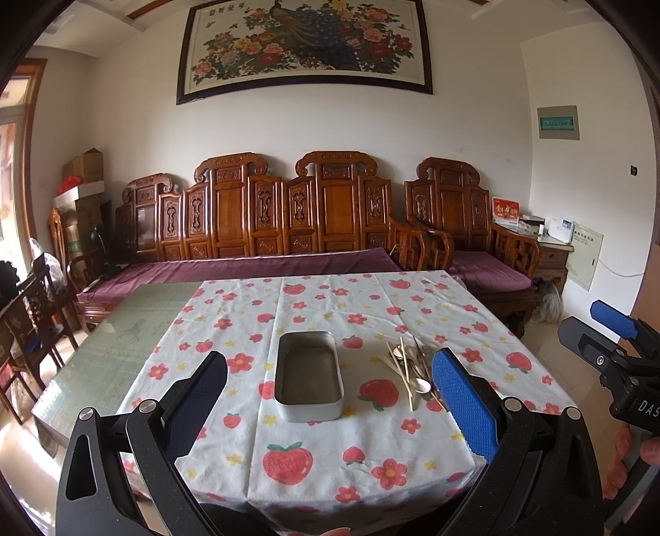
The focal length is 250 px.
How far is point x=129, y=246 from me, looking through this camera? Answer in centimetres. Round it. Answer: About 148 cm
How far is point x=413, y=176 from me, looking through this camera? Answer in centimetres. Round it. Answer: About 157 cm
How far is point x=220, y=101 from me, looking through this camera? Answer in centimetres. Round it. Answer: About 128 cm
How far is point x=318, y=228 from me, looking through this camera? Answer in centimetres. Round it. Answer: About 156 cm
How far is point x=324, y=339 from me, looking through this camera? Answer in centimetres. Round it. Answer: About 57 cm
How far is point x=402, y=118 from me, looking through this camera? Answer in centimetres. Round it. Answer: About 141 cm
